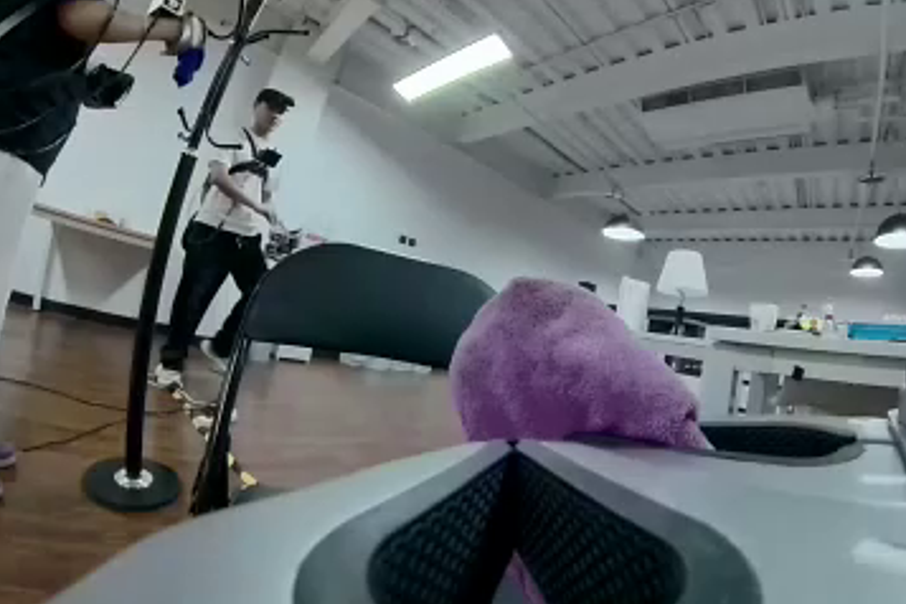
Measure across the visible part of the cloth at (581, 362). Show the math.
Real size ≈ 7.9 cm
Endpoints: (453, 356), (668, 367)
Size in the image = sqrt((668 - 453)^2 + (367 - 356)^2) = 215 px
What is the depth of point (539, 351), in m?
0.132
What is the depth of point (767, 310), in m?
0.829
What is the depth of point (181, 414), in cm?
130.3
